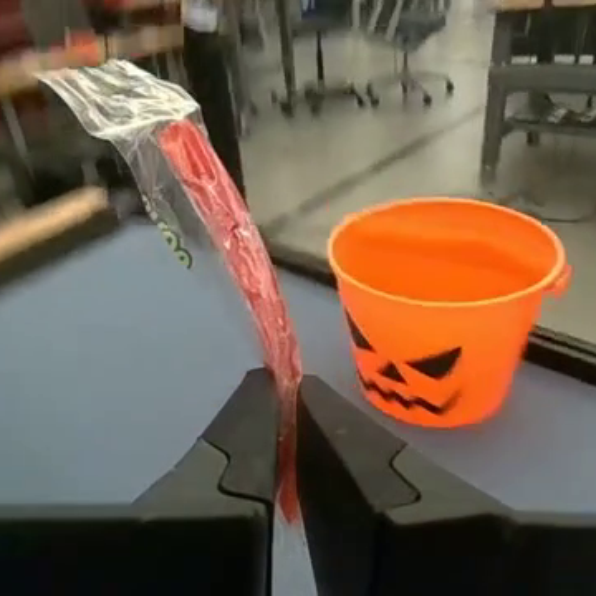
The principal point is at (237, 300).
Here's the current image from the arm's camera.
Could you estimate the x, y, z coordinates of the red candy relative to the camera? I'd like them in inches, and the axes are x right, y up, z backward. (-0.3, 1.0, -4.4)
